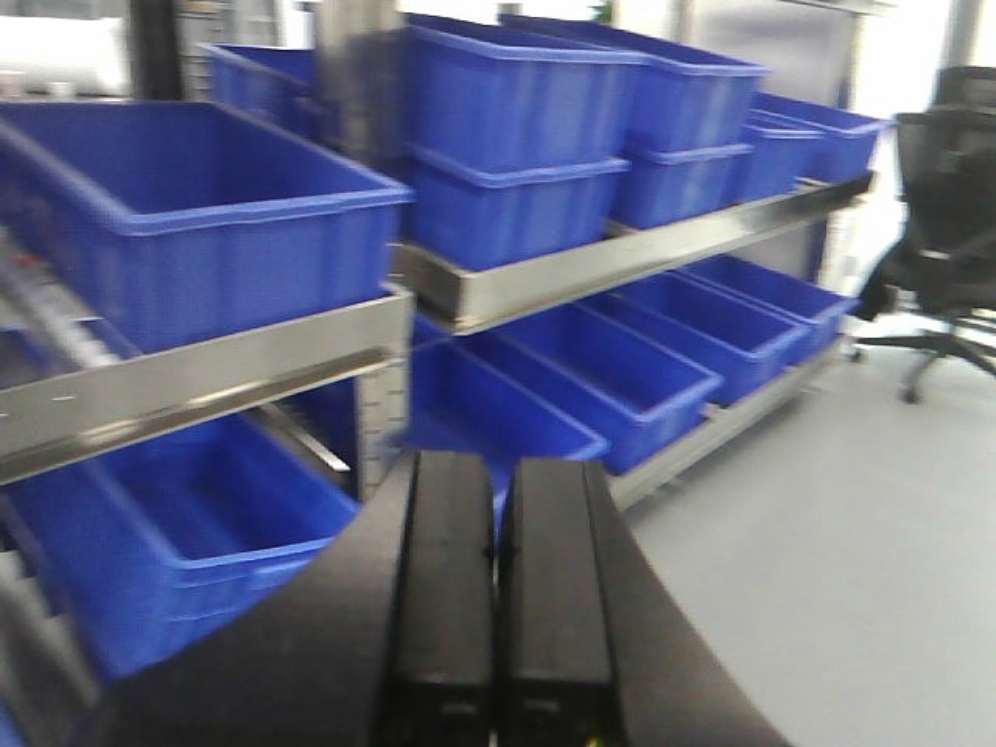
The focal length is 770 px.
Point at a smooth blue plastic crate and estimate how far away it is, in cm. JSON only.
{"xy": [503, 100], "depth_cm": 95.3}
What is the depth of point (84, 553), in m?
1.106
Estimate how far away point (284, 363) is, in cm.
87.4
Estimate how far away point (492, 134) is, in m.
0.962
